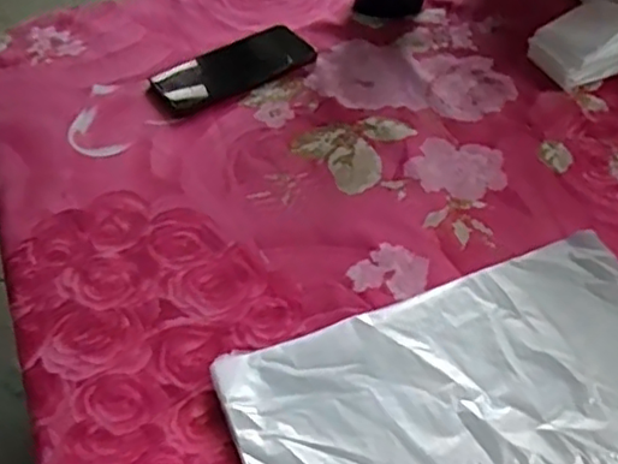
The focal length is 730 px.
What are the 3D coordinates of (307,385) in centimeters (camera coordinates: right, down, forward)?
(-0.1, 10.4, 49.5)

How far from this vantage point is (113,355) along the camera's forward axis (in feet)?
1.75

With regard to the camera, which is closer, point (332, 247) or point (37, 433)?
point (37, 433)

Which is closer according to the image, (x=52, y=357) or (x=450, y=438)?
(x=450, y=438)

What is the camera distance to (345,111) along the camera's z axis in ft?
2.32

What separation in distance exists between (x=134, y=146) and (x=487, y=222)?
0.33 metres

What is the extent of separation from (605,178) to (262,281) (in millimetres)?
302

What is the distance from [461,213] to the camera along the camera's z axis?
605 millimetres

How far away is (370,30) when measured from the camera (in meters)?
0.78

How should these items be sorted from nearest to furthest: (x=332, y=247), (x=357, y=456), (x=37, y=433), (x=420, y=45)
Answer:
(x=357, y=456)
(x=37, y=433)
(x=332, y=247)
(x=420, y=45)

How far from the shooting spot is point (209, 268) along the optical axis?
583 mm

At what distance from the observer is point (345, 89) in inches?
28.45

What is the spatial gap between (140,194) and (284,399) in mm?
247

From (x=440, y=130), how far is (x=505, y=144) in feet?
0.20

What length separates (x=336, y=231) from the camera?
59.3 cm

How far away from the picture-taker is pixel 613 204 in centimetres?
59.5

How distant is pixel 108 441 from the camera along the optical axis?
493 mm

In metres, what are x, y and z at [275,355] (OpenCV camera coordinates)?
(-0.023, 0.087, 0.514)

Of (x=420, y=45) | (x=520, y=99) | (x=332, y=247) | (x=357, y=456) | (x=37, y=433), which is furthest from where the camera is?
(x=420, y=45)

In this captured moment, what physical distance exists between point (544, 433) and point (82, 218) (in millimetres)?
414

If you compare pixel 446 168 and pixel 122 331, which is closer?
pixel 122 331

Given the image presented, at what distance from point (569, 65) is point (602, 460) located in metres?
0.38

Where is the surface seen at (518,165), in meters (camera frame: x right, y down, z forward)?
(0.181, -0.058, 0.631)
